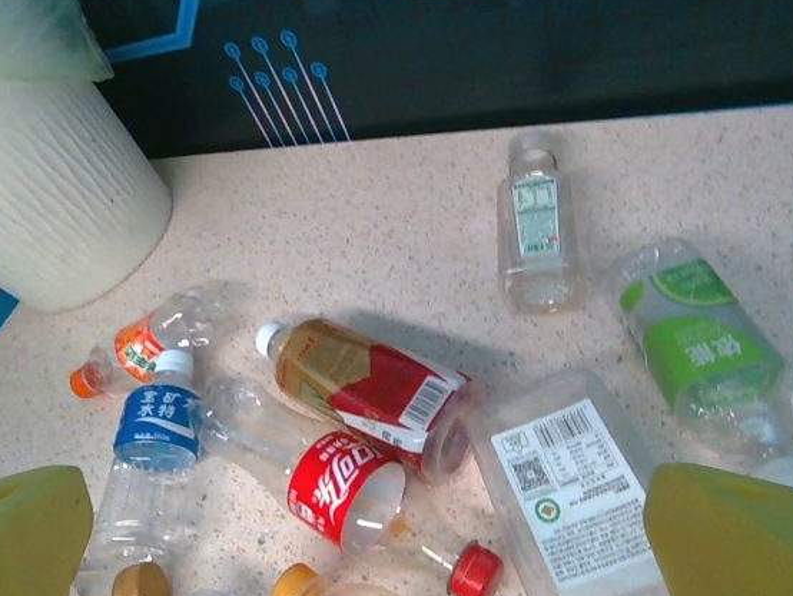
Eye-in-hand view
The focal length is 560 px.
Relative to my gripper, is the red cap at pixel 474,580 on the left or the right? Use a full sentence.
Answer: Relative to the end effector, the red cap at pixel 474,580 falls on the right.
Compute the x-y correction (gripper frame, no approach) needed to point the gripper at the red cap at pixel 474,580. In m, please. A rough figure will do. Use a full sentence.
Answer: To center the red cap at pixel 474,580 on the tool axis, the gripper moves 0.06m to the right and 0.19m down.
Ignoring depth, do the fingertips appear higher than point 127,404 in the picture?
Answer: No.
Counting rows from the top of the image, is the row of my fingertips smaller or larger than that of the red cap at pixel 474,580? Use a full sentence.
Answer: The row number is smaller for the fingertips.
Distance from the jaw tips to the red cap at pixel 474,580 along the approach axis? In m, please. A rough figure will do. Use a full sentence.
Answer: Measured along the approach axis, the fingertips are short of the red cap at pixel 474,580 by 0.12m.
